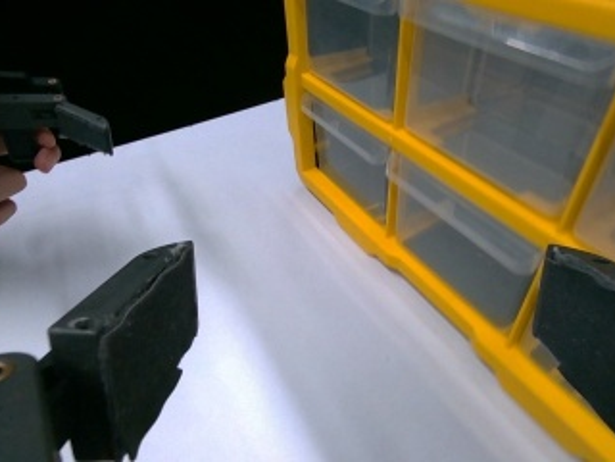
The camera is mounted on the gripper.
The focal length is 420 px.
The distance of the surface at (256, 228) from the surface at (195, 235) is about 2.2 inches.
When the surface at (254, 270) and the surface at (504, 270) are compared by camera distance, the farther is the surface at (254, 270).
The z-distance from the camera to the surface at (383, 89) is 10.5 inches.
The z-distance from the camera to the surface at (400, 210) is 12.1 inches.
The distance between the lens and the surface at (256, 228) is 15.5 inches.
